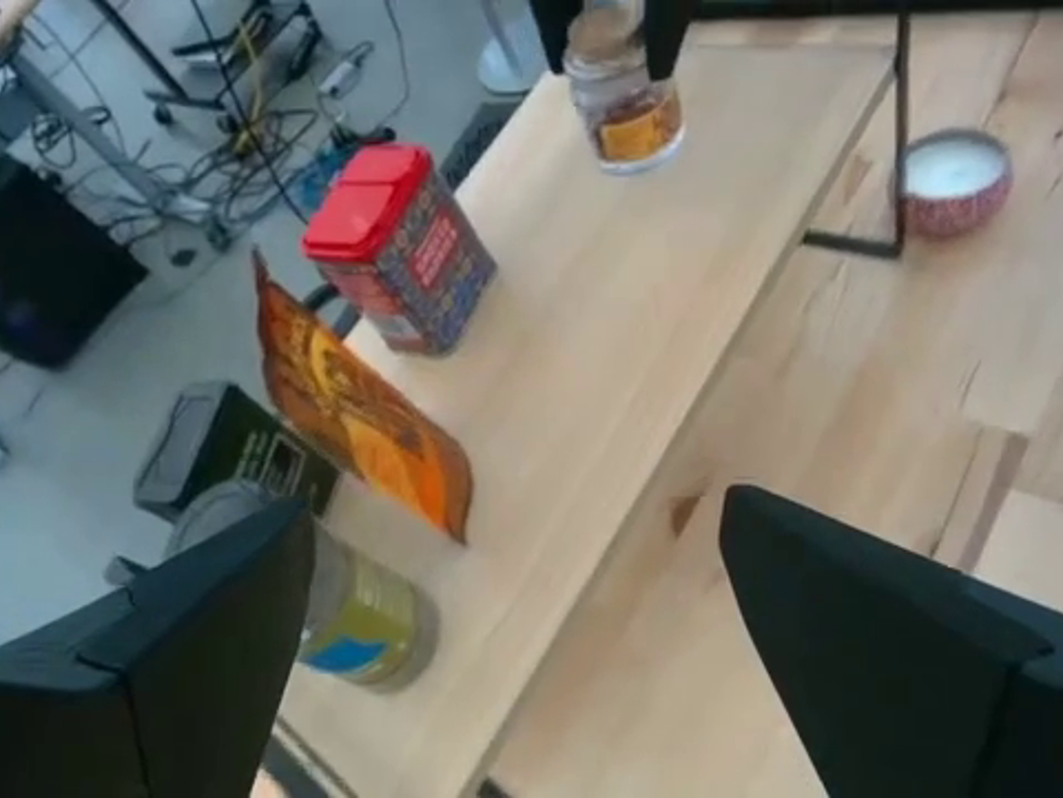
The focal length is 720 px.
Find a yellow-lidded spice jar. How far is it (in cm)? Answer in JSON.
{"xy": [632, 111], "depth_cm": 27.9}
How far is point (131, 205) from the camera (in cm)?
256.9
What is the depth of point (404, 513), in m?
0.321
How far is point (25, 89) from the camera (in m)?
2.104
